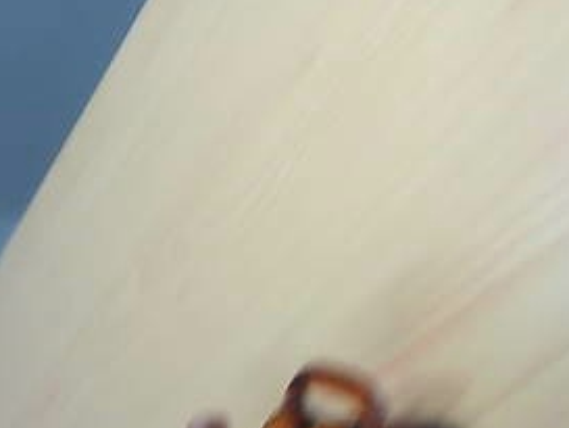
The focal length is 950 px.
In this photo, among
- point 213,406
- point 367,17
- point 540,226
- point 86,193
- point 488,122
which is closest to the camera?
point 540,226

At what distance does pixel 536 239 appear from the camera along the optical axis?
0.31 m

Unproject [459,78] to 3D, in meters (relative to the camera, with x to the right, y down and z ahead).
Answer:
(0.067, -0.052, 0.359)

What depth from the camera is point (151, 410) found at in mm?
569

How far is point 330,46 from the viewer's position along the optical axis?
1.467ft

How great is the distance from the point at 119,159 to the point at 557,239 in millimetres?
424

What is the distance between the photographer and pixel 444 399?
34.4 centimetres

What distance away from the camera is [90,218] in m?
0.71

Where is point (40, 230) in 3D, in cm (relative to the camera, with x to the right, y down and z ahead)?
(-20.2, 1.3, 81.6)

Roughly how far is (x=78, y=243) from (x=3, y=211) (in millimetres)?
2137

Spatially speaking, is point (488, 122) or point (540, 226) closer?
point (540, 226)

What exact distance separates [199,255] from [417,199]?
19.7 centimetres

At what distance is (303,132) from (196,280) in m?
0.12

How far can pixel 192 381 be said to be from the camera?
0.53m

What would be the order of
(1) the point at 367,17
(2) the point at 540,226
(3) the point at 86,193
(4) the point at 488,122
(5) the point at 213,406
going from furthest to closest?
(3) the point at 86,193 → (5) the point at 213,406 → (1) the point at 367,17 → (4) the point at 488,122 → (2) the point at 540,226

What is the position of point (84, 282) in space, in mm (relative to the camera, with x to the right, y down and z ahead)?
(-143, 49, 703)

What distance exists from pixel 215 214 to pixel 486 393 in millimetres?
240

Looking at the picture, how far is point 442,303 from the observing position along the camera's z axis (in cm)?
35.2

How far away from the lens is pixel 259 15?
0.52 m

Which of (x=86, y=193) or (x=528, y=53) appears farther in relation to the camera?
(x=86, y=193)

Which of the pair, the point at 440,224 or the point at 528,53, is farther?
the point at 440,224

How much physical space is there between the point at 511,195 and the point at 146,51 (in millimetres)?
390

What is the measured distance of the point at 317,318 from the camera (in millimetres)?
426
